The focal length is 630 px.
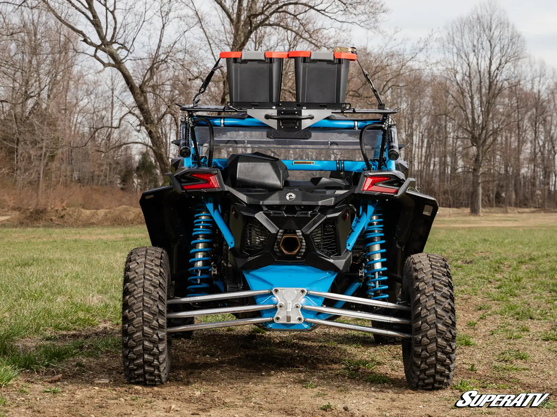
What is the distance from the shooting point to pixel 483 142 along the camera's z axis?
165ft

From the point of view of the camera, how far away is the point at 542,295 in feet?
29.9

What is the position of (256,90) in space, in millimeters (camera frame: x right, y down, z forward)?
(-204, -1114, 5957)

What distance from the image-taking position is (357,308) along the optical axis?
5273 millimetres

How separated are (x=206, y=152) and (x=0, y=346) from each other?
242 cm

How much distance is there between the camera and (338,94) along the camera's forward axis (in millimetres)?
5977

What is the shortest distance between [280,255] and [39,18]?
98.6 ft

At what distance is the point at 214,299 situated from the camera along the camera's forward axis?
176 inches

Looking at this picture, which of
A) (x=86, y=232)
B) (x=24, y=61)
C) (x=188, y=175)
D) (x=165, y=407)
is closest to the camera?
(x=165, y=407)

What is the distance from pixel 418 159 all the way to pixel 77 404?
6338 centimetres

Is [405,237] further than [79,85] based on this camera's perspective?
No

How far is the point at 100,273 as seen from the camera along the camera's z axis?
10.4m

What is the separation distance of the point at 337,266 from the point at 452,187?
217 ft

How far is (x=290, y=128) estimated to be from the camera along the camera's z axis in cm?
587

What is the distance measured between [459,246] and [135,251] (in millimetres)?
13901

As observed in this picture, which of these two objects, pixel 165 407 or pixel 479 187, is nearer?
pixel 165 407

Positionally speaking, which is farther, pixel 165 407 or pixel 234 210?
pixel 234 210

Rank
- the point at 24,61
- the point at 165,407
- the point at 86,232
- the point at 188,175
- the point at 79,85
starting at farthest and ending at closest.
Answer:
the point at 79,85, the point at 86,232, the point at 24,61, the point at 188,175, the point at 165,407

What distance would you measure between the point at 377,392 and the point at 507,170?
209 feet

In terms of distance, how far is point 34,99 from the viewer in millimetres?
20328

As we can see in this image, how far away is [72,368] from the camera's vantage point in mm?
4988

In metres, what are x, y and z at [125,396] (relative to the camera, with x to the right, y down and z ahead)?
(-1.01, 1.25, 4.17)

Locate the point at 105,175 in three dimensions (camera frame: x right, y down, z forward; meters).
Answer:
(-16.70, -3.14, 60.75)
